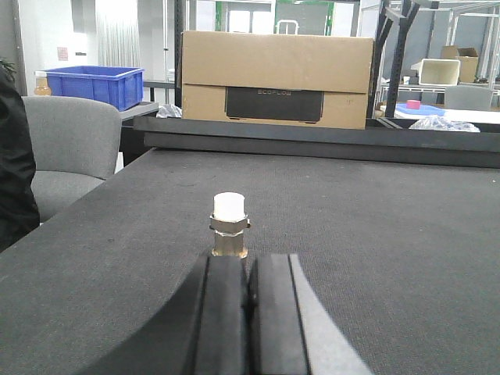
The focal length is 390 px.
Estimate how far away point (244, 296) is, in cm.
8.7
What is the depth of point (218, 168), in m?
0.84
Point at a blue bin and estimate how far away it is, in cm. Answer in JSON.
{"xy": [113, 85], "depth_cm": 130.8}
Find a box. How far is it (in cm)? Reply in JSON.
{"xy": [285, 80], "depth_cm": 88.8}
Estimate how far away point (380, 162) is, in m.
0.94
